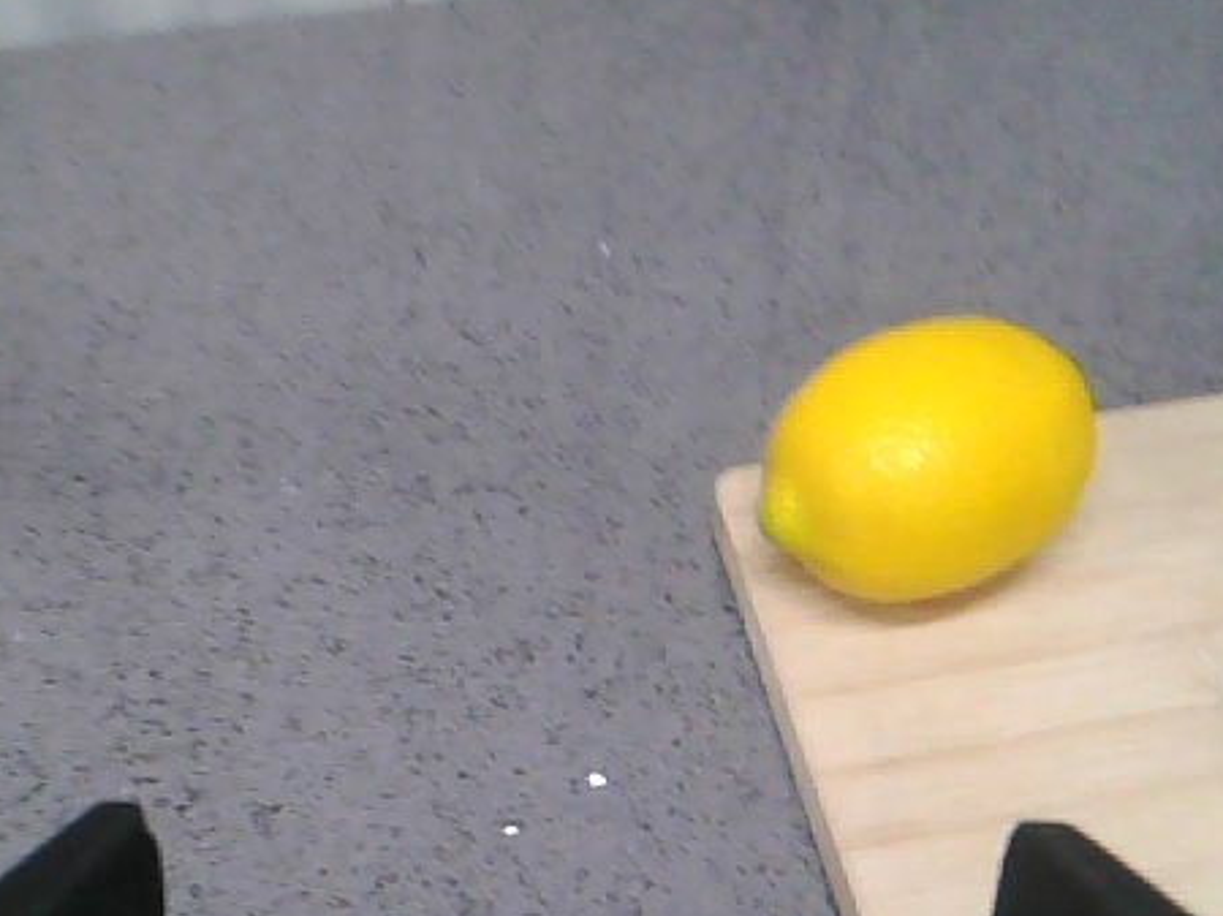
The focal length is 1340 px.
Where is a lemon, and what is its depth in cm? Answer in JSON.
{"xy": [930, 455], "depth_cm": 29.7}
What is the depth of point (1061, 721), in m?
0.316
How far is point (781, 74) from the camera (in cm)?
54.0
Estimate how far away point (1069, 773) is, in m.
0.307
